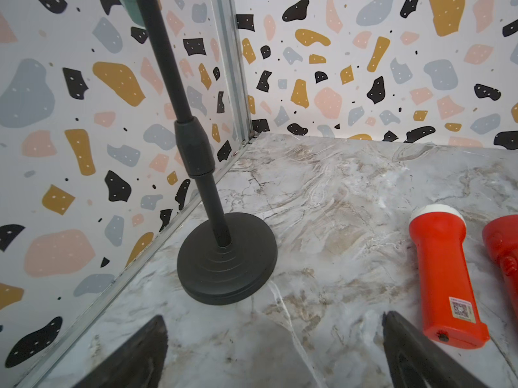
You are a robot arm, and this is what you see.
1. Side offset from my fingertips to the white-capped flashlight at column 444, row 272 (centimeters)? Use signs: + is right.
14.2
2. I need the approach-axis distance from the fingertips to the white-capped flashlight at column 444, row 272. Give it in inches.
2.9
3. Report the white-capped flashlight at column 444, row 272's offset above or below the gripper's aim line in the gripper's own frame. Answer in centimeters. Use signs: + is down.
4.2
